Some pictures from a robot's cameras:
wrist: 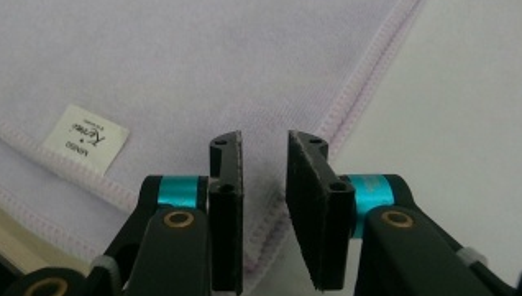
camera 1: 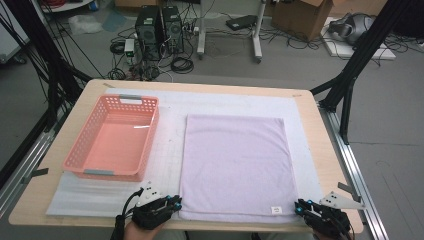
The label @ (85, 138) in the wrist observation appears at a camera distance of 13 cm.
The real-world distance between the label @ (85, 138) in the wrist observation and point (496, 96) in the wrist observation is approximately 16 cm.
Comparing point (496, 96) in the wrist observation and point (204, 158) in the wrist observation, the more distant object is point (496, 96) in the wrist observation.
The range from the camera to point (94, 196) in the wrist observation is 12 cm.
